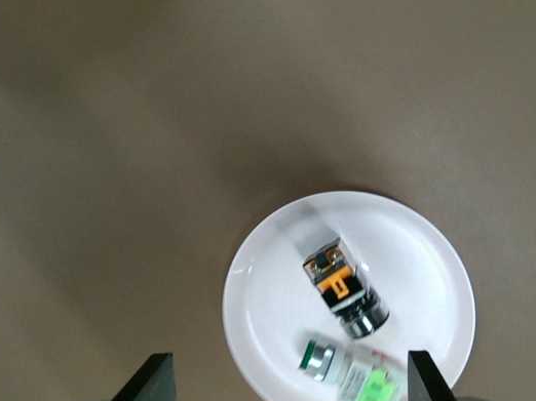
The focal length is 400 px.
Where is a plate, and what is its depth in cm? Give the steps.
Pixel: (274, 310)
Edges: (254, 391), (440, 233)
Size in the image = √((440 - 254)² + (391 - 233)²) = 244 px
Actual size ≈ 18.6 cm
Distance = focal length · actual size / size in the image = 400 · 18.6 / 244 = 30.5 cm
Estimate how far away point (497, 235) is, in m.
0.285
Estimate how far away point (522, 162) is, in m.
0.277
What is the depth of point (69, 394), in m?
0.351
